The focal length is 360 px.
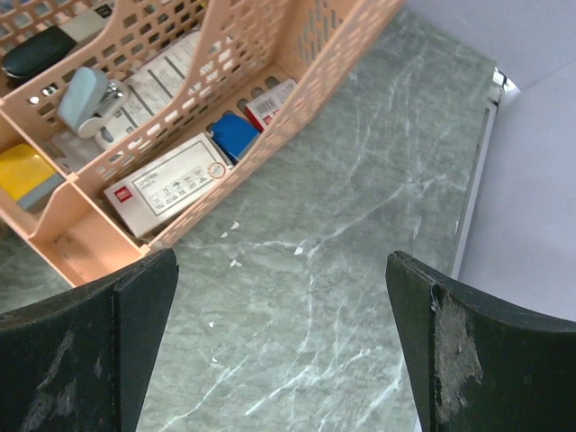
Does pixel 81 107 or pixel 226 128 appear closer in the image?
pixel 81 107

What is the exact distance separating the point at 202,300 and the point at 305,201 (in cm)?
15.9

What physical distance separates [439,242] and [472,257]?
0.243 ft

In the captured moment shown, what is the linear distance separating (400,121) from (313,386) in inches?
13.68

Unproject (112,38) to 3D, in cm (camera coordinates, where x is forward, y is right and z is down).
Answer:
(30.7, -16.0, -15.4)

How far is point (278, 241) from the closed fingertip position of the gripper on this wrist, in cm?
25.4

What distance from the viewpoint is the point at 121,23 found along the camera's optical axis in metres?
0.302

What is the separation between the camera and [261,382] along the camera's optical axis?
0.372 meters

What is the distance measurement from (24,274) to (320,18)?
368 mm

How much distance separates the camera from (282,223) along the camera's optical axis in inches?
16.02

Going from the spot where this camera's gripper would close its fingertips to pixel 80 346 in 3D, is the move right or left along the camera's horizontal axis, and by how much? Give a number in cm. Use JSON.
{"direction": "left", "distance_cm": 4.5}

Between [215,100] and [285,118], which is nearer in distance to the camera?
[285,118]

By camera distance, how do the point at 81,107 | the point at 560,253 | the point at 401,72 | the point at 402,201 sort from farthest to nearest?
the point at 401,72, the point at 402,201, the point at 560,253, the point at 81,107

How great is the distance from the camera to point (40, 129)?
32.9 centimetres

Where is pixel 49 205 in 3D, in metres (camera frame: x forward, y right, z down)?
(0.282, -0.197, -0.006)

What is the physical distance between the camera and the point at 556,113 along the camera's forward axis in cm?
46.2

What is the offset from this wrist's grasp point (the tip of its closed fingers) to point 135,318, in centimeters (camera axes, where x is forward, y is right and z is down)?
(-4.3, -4.5, 1.5)

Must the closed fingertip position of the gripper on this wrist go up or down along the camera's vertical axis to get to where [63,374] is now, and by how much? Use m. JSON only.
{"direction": "down", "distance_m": 0.017}

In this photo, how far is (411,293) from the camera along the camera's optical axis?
4.72 inches

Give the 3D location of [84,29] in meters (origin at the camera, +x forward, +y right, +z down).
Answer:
(0.334, -0.201, -0.176)

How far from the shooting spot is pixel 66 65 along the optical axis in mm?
292

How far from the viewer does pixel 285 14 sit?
0.340 m

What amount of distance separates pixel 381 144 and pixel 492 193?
0.629 feet

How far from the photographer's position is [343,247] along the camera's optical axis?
1.384 ft

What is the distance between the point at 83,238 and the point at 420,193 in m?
0.396

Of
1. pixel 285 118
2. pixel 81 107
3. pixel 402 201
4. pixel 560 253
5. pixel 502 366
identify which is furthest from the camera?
pixel 402 201
